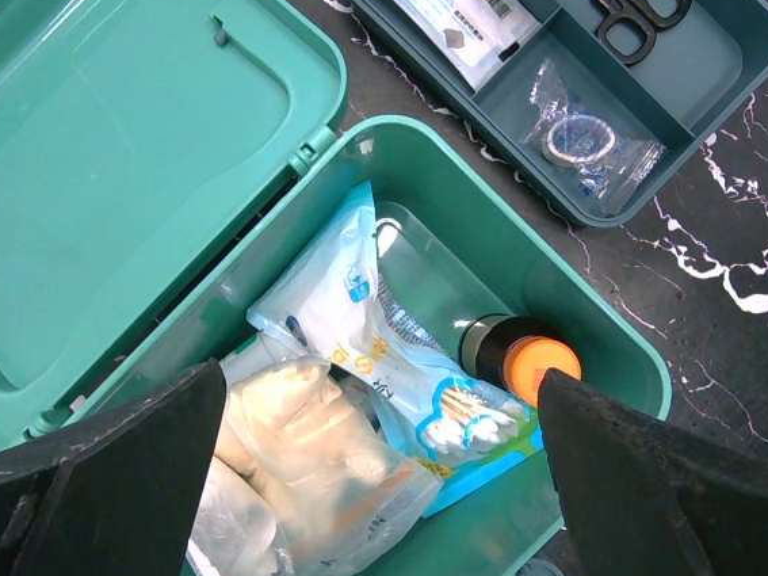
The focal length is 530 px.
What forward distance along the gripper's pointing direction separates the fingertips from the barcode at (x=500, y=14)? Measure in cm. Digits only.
24.7
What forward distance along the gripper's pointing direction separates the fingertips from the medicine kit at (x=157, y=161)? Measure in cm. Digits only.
11.3
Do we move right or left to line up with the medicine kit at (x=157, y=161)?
left
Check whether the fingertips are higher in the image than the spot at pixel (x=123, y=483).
yes
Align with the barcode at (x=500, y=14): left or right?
right
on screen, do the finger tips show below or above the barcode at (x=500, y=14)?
below
